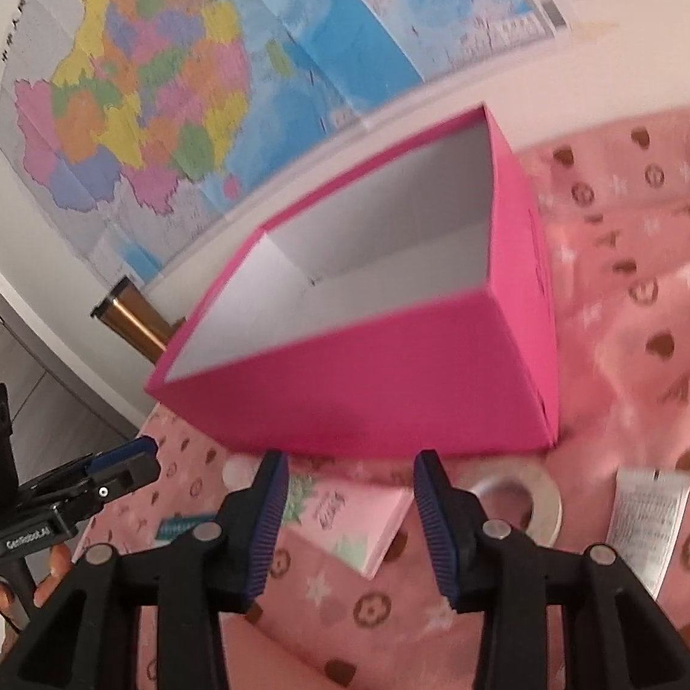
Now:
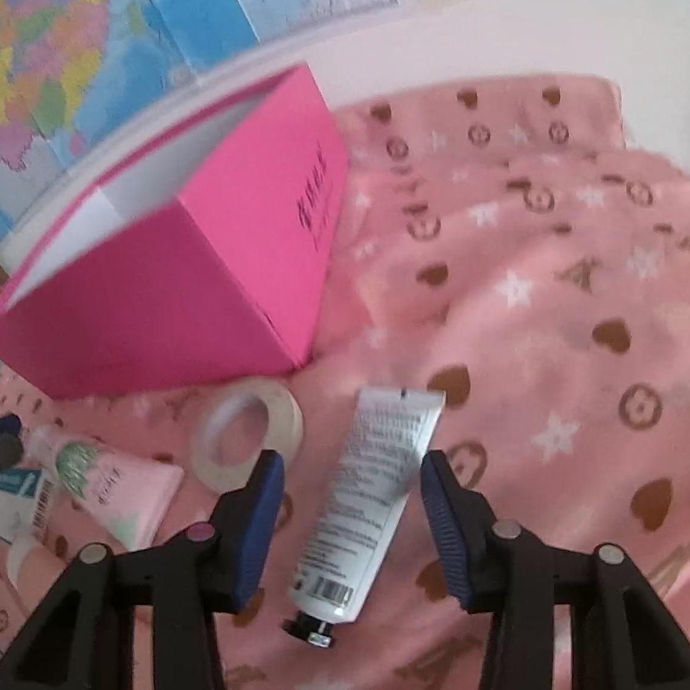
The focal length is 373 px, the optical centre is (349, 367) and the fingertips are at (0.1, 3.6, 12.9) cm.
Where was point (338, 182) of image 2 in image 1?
[541, 235]
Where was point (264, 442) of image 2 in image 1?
[529, 526]
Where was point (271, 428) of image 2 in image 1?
[535, 512]
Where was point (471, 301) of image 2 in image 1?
out of view
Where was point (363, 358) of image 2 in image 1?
[617, 439]
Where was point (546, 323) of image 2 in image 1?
out of view
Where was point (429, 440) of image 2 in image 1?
[681, 521]
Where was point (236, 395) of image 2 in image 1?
[489, 476]
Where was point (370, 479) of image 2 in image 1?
[641, 563]
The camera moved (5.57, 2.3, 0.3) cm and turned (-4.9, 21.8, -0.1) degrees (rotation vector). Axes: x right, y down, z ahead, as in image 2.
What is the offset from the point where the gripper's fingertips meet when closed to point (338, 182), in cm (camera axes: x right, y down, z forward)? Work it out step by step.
In image 1: (541, 235)
Lens distortion: too large to triangulate
Depth by eye ≈ 26.5 cm
Right of the camera ≈ -0.8 cm
Down from the camera ≈ -14.5 cm
Offset = (right, down, depth) − fingertips = (-0.8, -14.5, 26.5) − (0.1, 3.6, 12.9) = (-0.9, -18.1, 13.6) cm
Between the fingers? no
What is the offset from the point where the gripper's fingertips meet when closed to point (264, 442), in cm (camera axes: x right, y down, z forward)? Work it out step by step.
In image 1: (529, 526)
Lens distortion: too large to triangulate
Depth by eye ≈ 15.4 cm
Right of the camera = (x − centre x) × depth ÷ focal length = (264 − 349) × 15.4 ÷ 373 = -3.5 cm
Down from the camera = (y − centre y) × depth ÷ focal length = (442 − 367) × 15.4 ÷ 373 = 3.1 cm
Offset = (right, down, depth) − fingertips = (-3.5, 3.1, 15.4) − (0.1, 3.6, 12.9) = (-3.6, -0.5, 2.5) cm
Between the fingers? no
